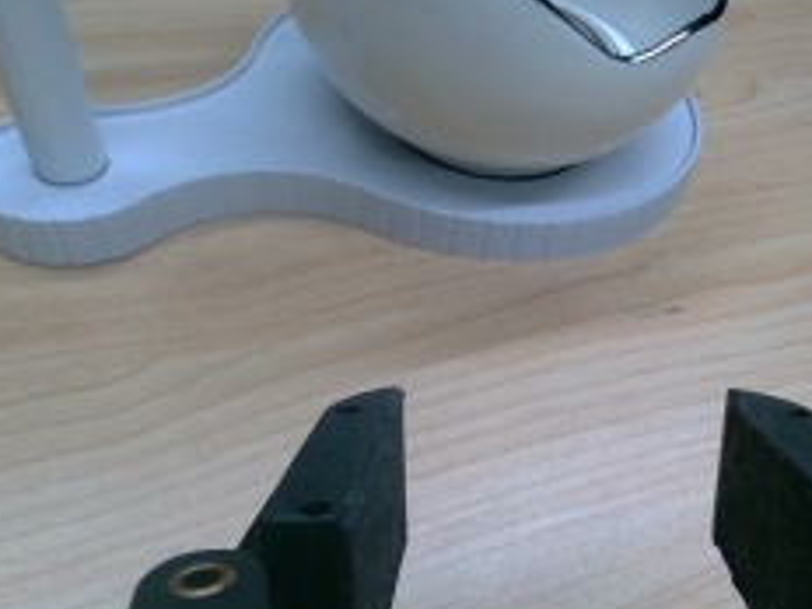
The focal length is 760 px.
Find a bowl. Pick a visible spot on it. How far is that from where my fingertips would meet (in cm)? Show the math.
Where the fingertips would meet: at (555, 457), depth ~ 11.4 cm
Bowl: at (512, 78), depth ~ 19.2 cm
Ahead = object depth - fingertip depth = 19.2 - 11.4 = 7.8 cm
Right of the fingertips ~ -0.4 cm
Down from the fingertips ~ -9.0 cm
Distance = sqrt(ahead**2 + right**2 + down**2) = sqrt(7.8**2 + (-0.4)**2 + (-9.0)**2) = 11.9 cm
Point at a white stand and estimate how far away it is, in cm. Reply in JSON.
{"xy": [257, 145], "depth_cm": 24.0}
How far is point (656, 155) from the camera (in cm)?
27.2
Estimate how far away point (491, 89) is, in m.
0.20
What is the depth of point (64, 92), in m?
0.20
